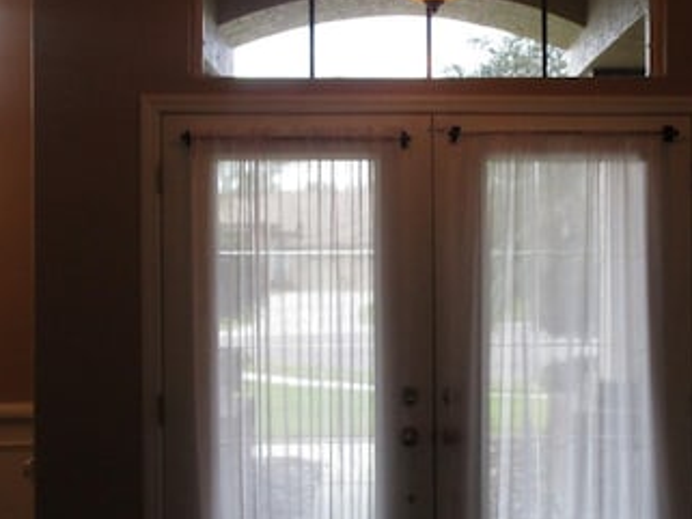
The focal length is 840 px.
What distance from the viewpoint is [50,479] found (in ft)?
9.69

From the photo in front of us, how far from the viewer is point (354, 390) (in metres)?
2.88

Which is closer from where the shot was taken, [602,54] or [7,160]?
[602,54]

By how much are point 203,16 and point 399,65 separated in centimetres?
71

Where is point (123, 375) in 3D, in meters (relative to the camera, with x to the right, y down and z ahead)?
(-0.75, 0.40, 2.94)

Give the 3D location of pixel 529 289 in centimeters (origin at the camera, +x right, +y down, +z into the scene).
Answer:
(63, 10, 283)

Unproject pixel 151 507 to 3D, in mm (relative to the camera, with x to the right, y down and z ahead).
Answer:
(-651, 843, 2928)

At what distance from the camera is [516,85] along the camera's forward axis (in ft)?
9.44

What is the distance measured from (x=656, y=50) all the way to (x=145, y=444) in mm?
2245

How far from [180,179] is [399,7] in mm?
982

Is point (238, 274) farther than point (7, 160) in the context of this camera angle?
No

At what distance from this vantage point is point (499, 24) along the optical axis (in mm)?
2972

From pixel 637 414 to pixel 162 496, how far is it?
64.8 inches

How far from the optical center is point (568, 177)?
2.82 meters

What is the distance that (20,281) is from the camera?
4.10m

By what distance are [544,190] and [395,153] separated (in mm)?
525

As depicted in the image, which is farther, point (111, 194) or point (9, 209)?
point (9, 209)

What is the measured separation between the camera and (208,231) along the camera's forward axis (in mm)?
2905

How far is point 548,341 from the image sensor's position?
283cm

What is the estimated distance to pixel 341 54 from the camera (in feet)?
9.77

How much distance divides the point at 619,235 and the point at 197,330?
58.1 inches
